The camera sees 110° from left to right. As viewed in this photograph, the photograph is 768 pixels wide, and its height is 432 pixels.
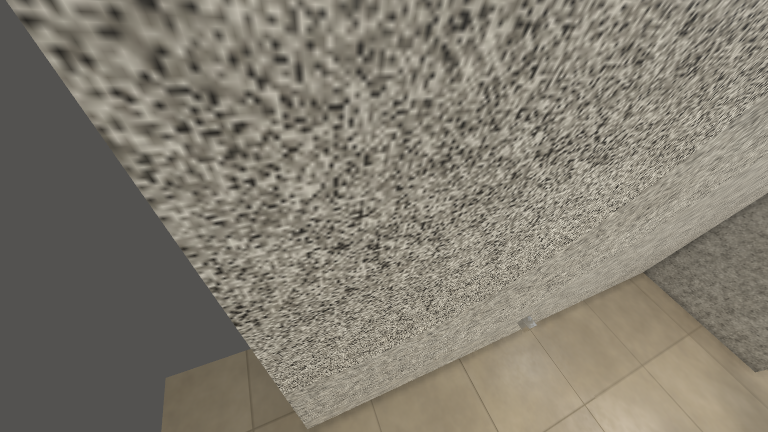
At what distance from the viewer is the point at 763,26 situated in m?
0.358

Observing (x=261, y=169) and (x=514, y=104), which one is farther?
(x=514, y=104)

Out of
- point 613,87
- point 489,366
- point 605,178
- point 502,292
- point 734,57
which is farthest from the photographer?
point 489,366

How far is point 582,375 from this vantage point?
5.834 feet

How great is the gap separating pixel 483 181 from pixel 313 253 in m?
0.240

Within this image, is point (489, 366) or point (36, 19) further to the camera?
point (489, 366)

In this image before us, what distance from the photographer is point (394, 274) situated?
0.470 metres

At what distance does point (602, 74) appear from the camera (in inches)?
11.96

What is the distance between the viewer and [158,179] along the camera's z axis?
0.199 m

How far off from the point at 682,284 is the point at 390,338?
2.803 meters

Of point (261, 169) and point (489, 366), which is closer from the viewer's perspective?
point (261, 169)

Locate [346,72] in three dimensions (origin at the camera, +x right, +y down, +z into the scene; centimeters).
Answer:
(-2.7, -10.2, 19.5)

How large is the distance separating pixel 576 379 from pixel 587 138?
2.021m

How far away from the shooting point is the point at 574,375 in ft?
5.813

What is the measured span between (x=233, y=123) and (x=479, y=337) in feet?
5.038

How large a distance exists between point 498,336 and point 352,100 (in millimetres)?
1876

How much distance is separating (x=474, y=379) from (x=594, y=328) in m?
1.060

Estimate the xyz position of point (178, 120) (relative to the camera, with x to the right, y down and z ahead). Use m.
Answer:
(-0.132, -0.061, 0.176)

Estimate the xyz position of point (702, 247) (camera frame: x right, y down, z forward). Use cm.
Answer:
(239.3, 23.7, 206.4)

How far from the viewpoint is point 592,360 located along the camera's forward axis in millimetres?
1853

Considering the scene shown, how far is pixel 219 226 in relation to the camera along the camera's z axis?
25.1cm

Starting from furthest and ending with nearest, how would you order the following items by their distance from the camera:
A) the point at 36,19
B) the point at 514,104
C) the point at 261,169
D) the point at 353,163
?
the point at 514,104 > the point at 353,163 > the point at 261,169 > the point at 36,19

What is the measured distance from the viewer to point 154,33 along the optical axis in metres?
0.143
